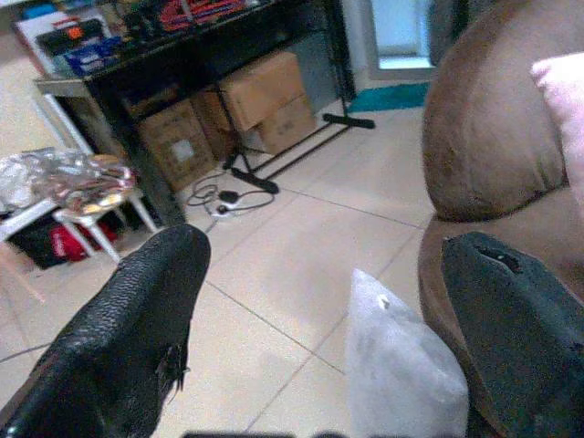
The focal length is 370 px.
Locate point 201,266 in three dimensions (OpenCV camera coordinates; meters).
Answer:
(-0.025, 0.012, 0.095)

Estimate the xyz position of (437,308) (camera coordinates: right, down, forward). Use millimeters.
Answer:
(220, 142, 583)

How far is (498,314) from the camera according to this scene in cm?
7.6

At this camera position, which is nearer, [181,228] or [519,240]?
[181,228]

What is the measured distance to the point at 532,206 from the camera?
656mm

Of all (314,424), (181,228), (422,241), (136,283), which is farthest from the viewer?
(314,424)

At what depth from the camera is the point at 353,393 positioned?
0.625 meters

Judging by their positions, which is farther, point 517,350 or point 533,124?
point 533,124

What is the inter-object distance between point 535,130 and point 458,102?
143 mm

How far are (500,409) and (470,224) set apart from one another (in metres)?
0.639

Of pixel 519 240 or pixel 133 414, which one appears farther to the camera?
pixel 519 240

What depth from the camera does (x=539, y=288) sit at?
6.8cm

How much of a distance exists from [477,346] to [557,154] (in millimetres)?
708

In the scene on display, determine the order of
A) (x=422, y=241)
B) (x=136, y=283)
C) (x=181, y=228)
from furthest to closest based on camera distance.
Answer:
(x=422, y=241)
(x=181, y=228)
(x=136, y=283)

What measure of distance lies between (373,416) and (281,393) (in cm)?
41.1

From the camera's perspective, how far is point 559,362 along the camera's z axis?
0.061 meters

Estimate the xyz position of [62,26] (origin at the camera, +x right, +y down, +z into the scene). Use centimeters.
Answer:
(-103.6, -85.0, 162.1)

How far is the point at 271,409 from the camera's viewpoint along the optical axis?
0.903 metres

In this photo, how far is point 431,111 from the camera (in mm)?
618

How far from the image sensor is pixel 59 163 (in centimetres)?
136.0

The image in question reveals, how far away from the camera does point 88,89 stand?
4.215 feet

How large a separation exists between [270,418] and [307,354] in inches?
7.15
